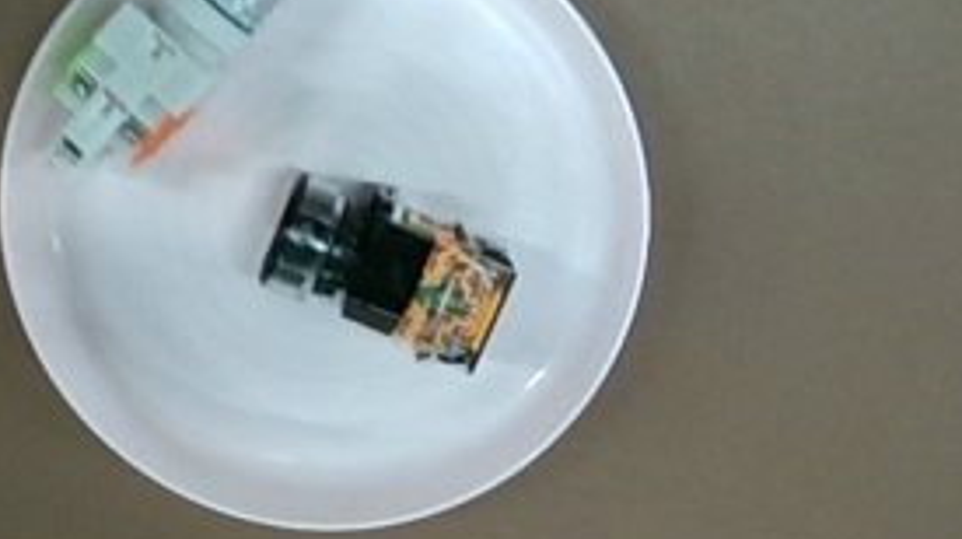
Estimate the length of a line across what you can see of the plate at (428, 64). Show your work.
True size: about 18.4 cm
Edges: (1, 210), (648, 210)
Size in the image = 648 - 1 = 647 px
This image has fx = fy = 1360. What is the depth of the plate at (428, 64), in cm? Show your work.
Depth = focal length * true size / size in the image = 1360 * 18.4 / 647 = 38.7 cm
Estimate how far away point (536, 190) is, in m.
0.39
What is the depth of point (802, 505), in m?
0.42
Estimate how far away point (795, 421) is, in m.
0.41
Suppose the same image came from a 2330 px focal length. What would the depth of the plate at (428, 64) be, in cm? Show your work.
Depth = focal length * true size / size in the image = 2330 * 18.4 / 647 = 66.3 cm
